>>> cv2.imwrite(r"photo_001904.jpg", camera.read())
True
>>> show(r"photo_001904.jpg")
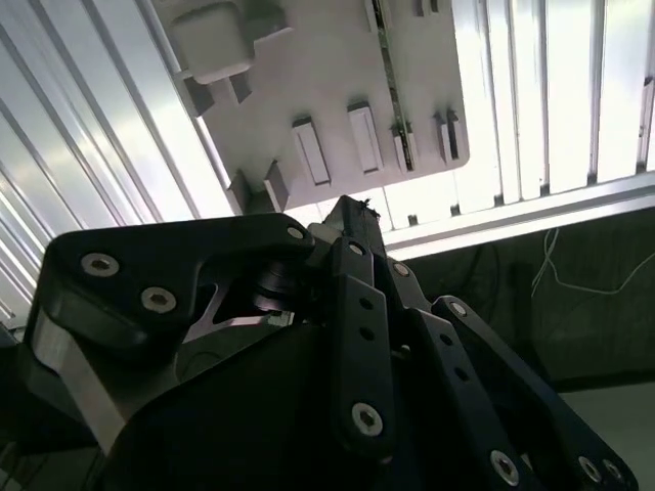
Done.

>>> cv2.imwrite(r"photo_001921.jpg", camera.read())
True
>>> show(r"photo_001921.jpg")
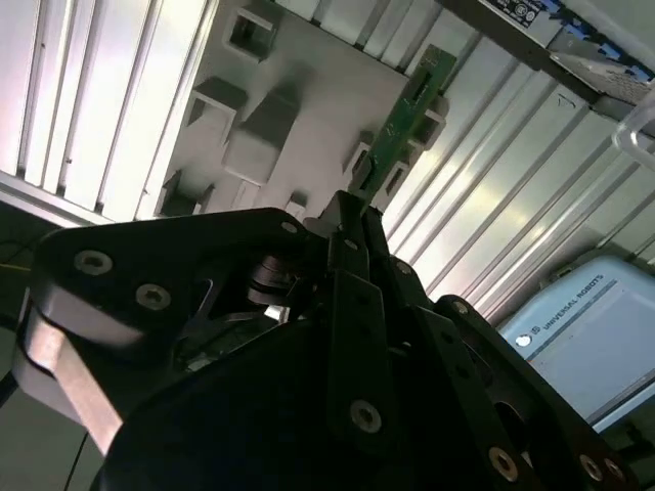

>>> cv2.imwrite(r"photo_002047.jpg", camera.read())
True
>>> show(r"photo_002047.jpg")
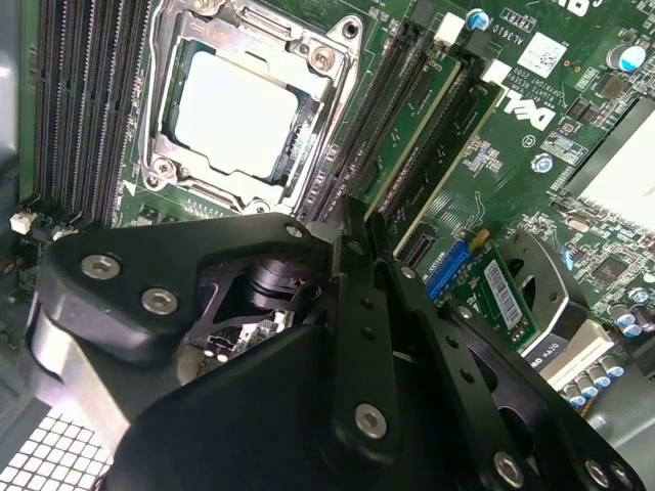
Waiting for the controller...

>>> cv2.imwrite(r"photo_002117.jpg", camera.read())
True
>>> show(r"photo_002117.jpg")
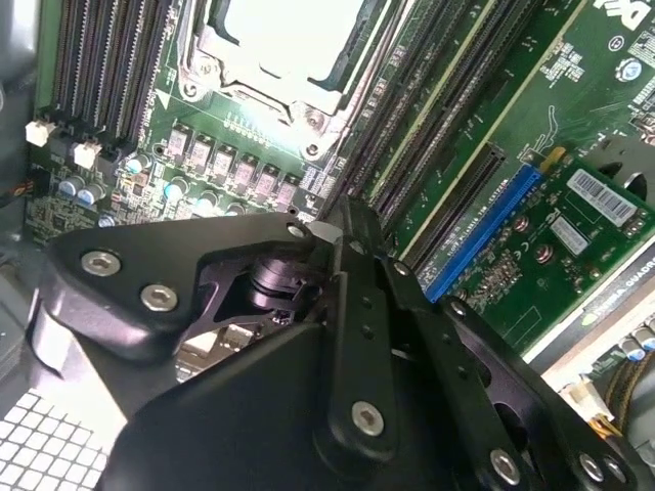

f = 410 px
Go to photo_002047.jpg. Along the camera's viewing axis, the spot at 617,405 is 8.5 inches out.
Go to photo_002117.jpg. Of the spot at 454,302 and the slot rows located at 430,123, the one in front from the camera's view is the spot at 454,302.
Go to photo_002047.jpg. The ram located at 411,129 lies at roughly 6.1 inches from the camera.
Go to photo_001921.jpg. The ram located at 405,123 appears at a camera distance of 6.3 inches.
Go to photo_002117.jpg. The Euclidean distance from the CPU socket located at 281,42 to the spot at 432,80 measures 2.3 inches.
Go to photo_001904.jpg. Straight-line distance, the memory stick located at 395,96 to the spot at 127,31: 8.4 inches.
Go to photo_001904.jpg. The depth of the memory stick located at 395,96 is 12.5 inches.
